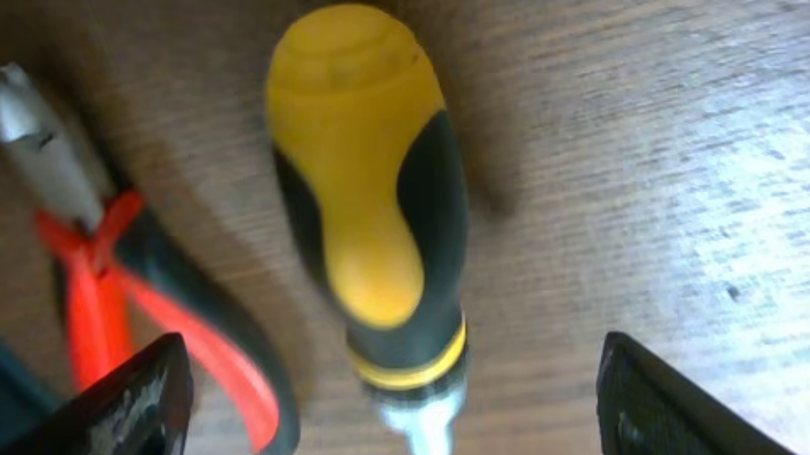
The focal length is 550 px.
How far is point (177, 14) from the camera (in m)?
0.096
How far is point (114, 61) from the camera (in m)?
0.101
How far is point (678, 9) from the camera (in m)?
0.089
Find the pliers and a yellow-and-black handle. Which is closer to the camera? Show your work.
Pliers: pixel (121, 262), depth ≈ 11.0 cm
Yellow-and-black handle: pixel (365, 150), depth ≈ 7.4 cm
Comparison: 7.4 < 11.0
Answer: yellow-and-black handle
